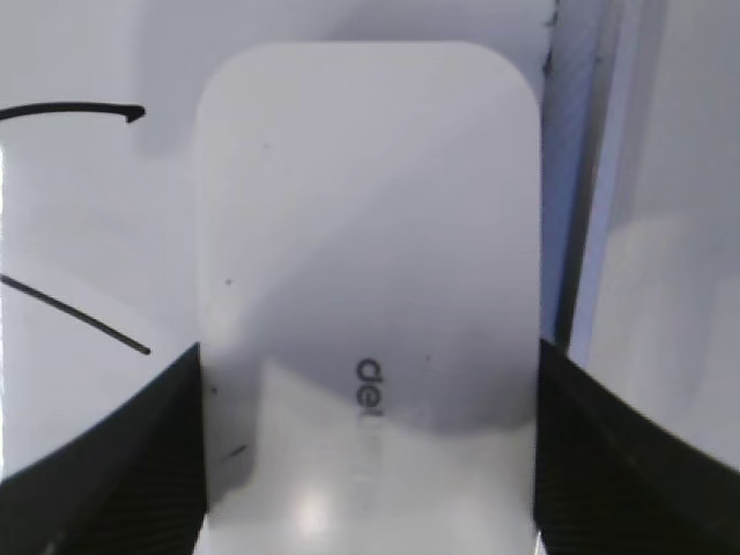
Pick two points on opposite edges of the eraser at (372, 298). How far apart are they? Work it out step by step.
Actual size ~ 5.9 cm
Endpoints: (200, 298), (538, 298)
Size in the image = 538 - 200 = 338 px
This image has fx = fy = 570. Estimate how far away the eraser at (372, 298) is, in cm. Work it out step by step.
Distance from the camera = focal length * actual size / size in the image = 570 * 5.9 / 338 = 9.9 cm
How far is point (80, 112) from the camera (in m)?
0.131
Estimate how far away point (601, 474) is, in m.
0.080
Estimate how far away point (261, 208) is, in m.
0.098
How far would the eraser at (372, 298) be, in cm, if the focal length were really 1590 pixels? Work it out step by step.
Distance from the camera = focal length * actual size / size in the image = 1590 * 5.9 / 338 = 27.8 cm
